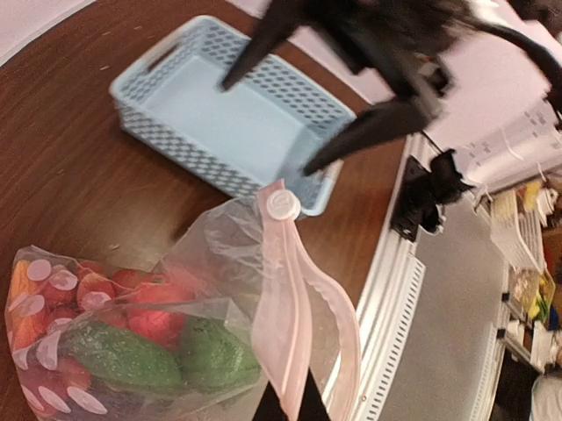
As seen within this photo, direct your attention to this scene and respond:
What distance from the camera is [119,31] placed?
1.243 ft

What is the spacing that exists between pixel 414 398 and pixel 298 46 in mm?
747

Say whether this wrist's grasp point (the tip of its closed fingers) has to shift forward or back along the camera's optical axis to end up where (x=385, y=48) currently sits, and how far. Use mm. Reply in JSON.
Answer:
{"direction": "forward", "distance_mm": 32}

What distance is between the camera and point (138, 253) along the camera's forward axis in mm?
321

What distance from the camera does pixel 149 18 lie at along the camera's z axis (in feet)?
1.35

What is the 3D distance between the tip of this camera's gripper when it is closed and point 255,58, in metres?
0.15

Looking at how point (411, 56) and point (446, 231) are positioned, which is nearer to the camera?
point (411, 56)

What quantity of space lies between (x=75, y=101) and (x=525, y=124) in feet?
2.13

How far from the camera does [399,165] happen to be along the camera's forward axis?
59.3 cm

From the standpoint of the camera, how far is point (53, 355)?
0.528 feet

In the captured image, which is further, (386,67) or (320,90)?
(320,90)

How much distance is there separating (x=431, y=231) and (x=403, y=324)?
0.21m

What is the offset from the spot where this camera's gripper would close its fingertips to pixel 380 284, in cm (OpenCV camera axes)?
(15.4, 5.6, 38.2)

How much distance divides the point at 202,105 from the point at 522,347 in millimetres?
1025

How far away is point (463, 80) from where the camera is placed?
51.7 cm

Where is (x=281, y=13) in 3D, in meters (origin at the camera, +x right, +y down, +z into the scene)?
(-0.004, -0.102, 0.122)

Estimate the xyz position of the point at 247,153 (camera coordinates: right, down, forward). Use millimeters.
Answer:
(-61, -97, 426)

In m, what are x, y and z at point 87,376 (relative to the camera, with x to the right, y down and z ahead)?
(-0.156, 0.121, 0.170)

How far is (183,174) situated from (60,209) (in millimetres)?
170

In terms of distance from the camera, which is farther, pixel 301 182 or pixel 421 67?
pixel 301 182

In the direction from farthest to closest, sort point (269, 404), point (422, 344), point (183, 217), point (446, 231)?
point (446, 231), point (422, 344), point (183, 217), point (269, 404)

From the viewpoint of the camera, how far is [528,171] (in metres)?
0.58

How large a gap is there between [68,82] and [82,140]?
0.370 ft

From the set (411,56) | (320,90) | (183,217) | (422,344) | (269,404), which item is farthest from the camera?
(422,344)

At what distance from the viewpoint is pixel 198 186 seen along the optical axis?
14.95 inches

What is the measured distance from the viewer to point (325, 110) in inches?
17.77

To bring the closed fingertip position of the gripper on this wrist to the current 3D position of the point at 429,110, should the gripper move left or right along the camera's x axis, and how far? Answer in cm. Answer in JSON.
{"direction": "right", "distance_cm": 7.4}
